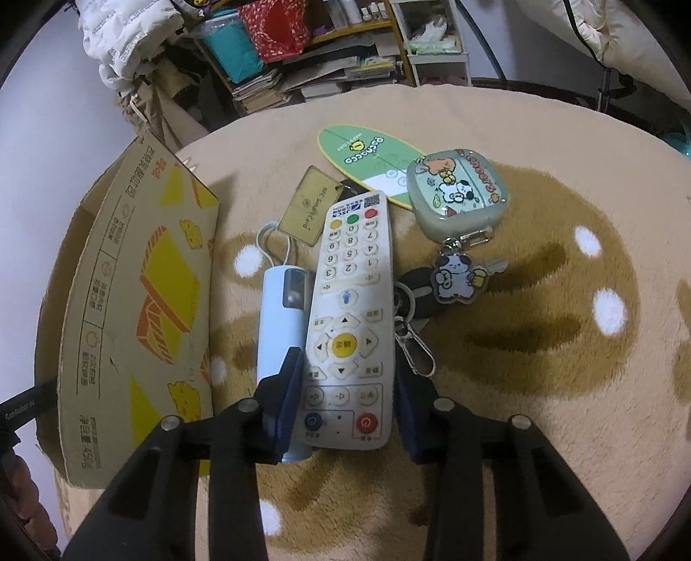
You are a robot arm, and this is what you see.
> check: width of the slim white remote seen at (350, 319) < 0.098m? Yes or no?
Yes
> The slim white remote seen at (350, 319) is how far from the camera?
4.6in.
